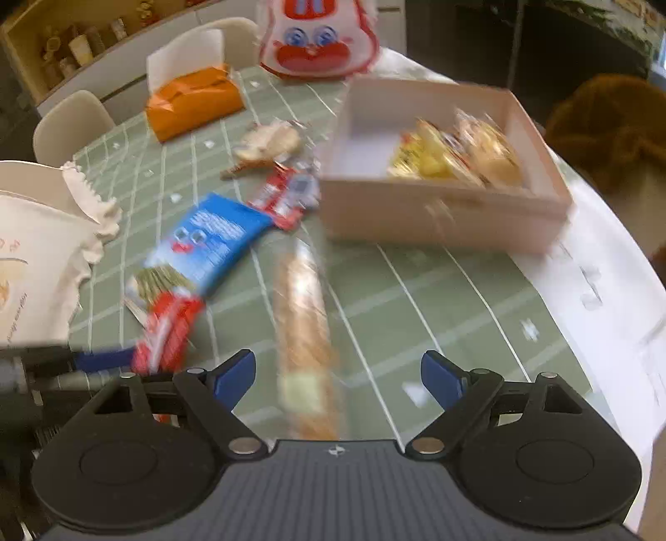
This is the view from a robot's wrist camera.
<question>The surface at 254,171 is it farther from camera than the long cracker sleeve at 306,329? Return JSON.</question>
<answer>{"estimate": true}</answer>
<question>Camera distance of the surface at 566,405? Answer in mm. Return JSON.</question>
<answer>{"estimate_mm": 65}</answer>
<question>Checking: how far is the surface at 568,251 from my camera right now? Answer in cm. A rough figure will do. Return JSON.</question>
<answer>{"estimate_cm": 23}</answer>
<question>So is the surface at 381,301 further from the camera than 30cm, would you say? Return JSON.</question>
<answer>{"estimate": false}</answer>
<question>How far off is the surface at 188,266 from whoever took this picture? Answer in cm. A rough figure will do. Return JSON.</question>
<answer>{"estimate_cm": 25}</answer>
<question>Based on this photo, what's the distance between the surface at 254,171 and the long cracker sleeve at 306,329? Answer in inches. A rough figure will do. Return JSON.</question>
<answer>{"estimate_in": 10}</answer>
